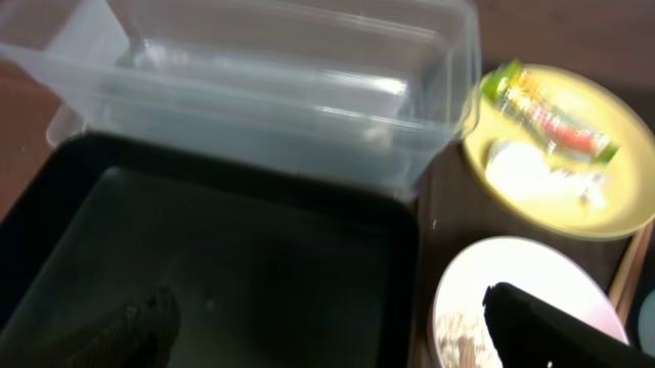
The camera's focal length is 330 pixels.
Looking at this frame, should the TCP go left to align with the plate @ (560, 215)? no
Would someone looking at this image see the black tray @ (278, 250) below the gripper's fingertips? no
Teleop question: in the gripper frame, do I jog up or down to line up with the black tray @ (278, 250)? down
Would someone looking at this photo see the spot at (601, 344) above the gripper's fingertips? no
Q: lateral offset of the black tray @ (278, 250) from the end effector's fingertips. left: 3.9 centimetres
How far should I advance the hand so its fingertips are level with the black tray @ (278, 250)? 13.6 centimetres
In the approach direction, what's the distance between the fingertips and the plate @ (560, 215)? 17.5 centimetres
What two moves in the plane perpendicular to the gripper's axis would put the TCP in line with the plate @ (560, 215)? right: 20.1 centimetres and down: 7.8 centimetres
